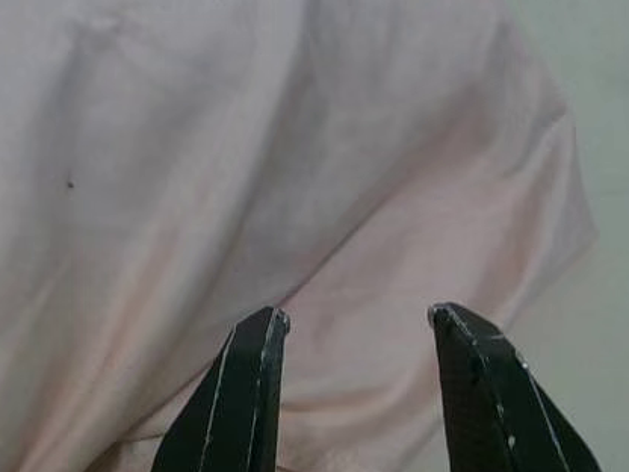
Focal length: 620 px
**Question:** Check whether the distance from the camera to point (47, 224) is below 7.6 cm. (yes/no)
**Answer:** No.

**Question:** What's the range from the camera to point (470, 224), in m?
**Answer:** Approx. 0.263 m.

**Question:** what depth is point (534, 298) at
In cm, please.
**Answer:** Approx. 26.5 cm.

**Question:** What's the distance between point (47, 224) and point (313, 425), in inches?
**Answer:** Approx. 5.0 in.

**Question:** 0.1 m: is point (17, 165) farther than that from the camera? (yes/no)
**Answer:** Yes.

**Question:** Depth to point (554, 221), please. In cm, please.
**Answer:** Approx. 26.4 cm.

